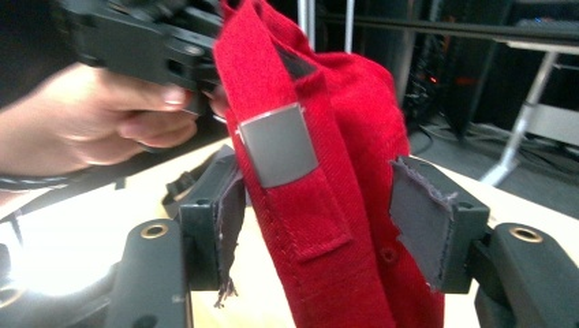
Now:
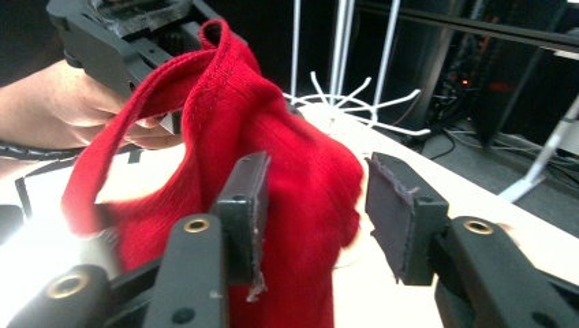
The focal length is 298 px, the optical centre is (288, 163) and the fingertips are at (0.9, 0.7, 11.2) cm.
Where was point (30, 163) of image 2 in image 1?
[23, 193]
